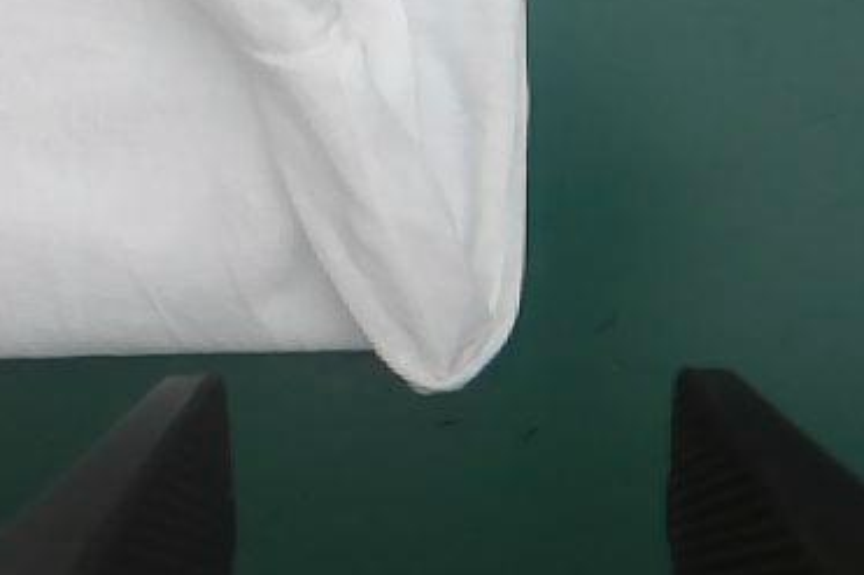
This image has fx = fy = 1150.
Distance from the claw tips to the T-shirt at (x=427, y=315) is estimated at 141 millimeters.
